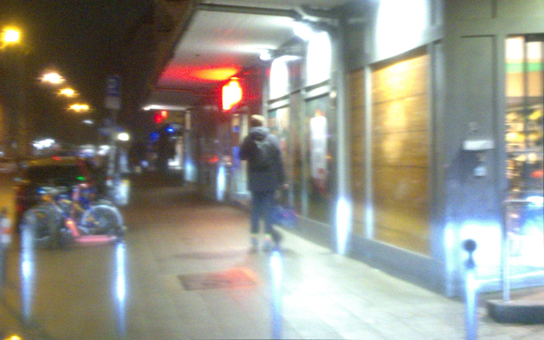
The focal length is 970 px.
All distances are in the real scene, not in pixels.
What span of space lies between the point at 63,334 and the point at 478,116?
4.26 meters

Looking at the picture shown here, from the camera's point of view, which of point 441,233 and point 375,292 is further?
point 375,292

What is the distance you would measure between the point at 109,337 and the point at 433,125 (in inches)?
151

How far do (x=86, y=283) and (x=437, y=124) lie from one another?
16.0 ft

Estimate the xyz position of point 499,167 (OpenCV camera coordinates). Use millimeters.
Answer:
(2127, 13, 9007)

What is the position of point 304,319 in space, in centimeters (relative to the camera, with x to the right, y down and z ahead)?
(30, 134, 857)

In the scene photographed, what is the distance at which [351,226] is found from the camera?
43.1 ft

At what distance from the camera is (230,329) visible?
27.6ft

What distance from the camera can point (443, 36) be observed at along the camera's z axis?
30.7 feet

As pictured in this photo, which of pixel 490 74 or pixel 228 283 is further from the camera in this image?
pixel 228 283

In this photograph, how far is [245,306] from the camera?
9.48 m

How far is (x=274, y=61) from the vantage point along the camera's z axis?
20.4 meters

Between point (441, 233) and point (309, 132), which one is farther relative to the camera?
point (309, 132)

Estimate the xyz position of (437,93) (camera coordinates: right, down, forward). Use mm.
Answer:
(1625, -708, 9464)

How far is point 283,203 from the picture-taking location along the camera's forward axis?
14.2m

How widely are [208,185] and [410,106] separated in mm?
27302

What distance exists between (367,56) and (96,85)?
873 cm

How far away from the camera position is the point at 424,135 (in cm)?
1008

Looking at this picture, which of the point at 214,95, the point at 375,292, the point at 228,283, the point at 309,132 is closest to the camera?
the point at 375,292

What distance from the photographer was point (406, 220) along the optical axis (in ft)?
35.4

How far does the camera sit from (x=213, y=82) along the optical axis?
26.6 m

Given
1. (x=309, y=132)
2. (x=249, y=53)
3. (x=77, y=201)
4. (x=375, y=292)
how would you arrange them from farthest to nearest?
(x=249, y=53) → (x=77, y=201) → (x=309, y=132) → (x=375, y=292)

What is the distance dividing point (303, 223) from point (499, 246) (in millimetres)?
5282
